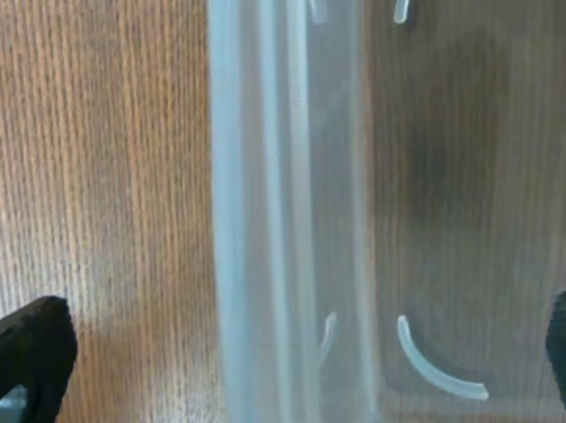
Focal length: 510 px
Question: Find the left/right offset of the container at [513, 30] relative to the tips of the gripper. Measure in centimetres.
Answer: Approximately 5.5 cm to the right.

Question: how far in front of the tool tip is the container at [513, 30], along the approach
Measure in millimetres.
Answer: 68 mm.

